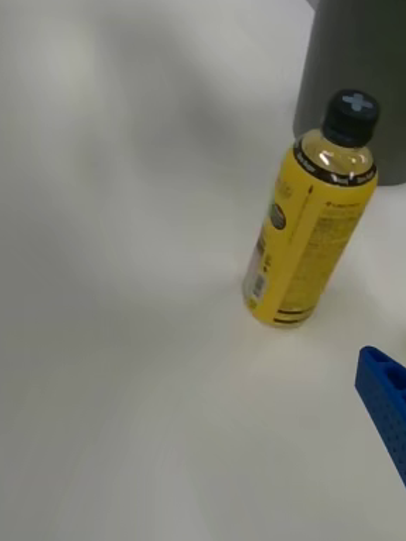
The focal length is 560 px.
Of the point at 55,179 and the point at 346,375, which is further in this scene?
the point at 55,179

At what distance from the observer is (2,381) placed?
40.7cm

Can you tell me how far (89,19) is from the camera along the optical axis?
2.417 feet

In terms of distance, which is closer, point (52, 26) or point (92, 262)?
point (92, 262)

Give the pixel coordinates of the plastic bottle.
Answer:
[312, 234]

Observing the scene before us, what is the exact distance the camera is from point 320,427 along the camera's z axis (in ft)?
1.409

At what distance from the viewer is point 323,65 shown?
1.732 ft

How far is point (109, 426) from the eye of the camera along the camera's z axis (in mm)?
404

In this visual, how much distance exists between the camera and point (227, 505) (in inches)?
15.23

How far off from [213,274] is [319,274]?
0.375 ft

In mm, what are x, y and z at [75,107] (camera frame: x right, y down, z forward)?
(-147, -188, 614)

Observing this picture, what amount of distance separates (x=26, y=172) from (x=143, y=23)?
0.339 meters

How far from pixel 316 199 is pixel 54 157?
1.026 feet

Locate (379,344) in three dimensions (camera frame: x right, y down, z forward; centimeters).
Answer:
(14.5, 6.0, 48.0)

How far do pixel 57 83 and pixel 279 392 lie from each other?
1.436 feet

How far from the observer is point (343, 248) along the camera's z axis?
39.9 cm

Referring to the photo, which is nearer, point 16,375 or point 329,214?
point 329,214

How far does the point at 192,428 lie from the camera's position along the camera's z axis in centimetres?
41.3
